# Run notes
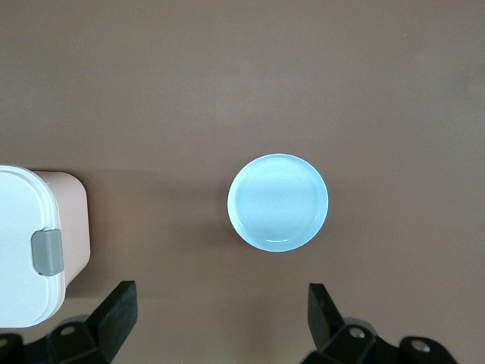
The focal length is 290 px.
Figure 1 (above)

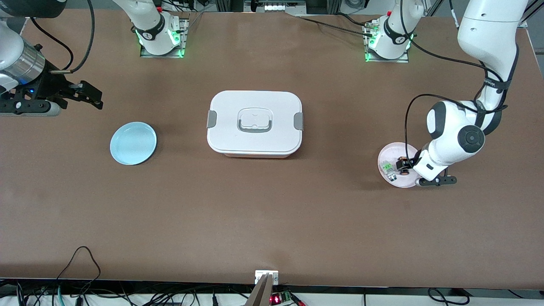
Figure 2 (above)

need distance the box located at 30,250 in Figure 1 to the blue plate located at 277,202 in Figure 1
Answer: Around 39.0cm, point to point.
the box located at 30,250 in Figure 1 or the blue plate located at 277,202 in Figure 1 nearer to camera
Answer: The box, I think.
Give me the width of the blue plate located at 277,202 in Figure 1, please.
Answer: 18.4cm, roughly.
